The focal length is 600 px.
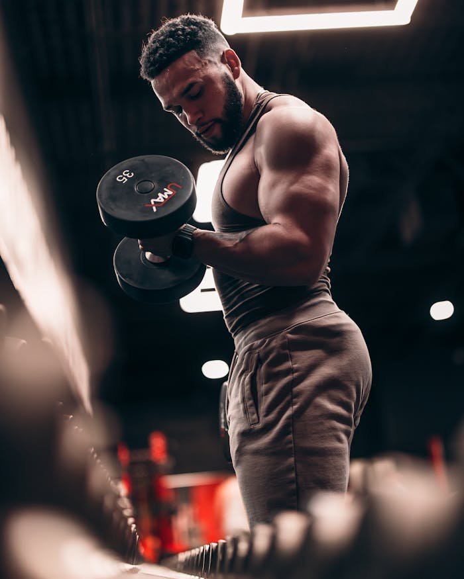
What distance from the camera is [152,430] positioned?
10539 mm

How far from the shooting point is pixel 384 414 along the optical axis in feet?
32.0

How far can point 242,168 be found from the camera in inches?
56.7

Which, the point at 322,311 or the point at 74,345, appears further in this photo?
the point at 74,345

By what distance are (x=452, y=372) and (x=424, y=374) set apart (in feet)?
1.44

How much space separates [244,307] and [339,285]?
649 centimetres

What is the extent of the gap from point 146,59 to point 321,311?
812 mm

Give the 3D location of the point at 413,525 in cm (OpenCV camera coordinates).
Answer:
(11, 14, 36)

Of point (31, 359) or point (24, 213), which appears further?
point (24, 213)

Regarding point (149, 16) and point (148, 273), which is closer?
point (148, 273)

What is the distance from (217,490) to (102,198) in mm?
9298

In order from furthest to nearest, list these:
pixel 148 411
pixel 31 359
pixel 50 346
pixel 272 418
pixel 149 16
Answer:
pixel 148 411
pixel 149 16
pixel 50 346
pixel 272 418
pixel 31 359

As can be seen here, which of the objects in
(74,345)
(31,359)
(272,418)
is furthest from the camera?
(74,345)

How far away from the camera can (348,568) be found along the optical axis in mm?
419

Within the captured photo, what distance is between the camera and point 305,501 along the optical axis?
119cm

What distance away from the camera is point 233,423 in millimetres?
1357

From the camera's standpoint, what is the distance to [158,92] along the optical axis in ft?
5.27

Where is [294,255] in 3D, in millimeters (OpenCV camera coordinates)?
(132, -71, 1254)

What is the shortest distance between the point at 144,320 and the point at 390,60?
4.93 m

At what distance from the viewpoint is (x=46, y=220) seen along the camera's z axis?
482 cm

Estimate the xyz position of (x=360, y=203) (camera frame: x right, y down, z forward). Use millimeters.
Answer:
(1368, -914, 6328)

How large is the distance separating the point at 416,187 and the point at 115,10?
3.45 metres

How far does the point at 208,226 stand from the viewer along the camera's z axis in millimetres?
5539
